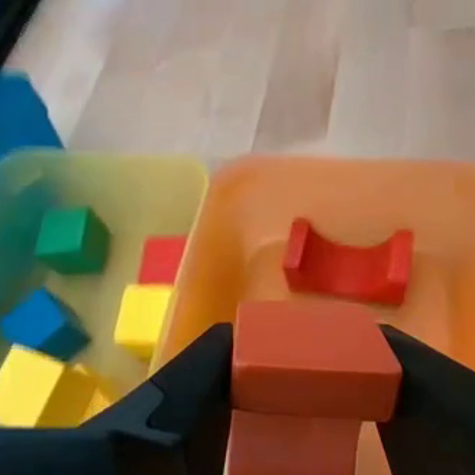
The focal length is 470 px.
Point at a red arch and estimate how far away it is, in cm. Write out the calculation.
Pixel: (348, 264)
Opposite edges: (286, 254), (409, 269)
Size in the image = √((409 - 286)² + (269 - 254)²) = 124 px
Actual size ≈ 6.0 cm
Distance from the camera = focal length · actual size / size in the image = 470 · 6.0 / 124 = 22.7 cm
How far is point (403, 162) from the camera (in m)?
0.205
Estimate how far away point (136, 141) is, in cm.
33.6
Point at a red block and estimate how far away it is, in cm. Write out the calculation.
Pixel: (314, 362)
Opposite edges: (233, 409), (392, 416)
Size in the image = √((392 - 233)² + (416 - 409)²) = 159 px
Actual size ≈ 2.9 cm
Distance from the camera = focal length · actual size / size in the image = 470 · 2.9 / 159 = 8.6 cm
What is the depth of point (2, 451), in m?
0.035
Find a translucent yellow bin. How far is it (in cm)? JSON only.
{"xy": [32, 174], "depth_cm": 26.5}
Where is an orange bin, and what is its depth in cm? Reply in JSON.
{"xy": [474, 232], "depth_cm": 21.9}
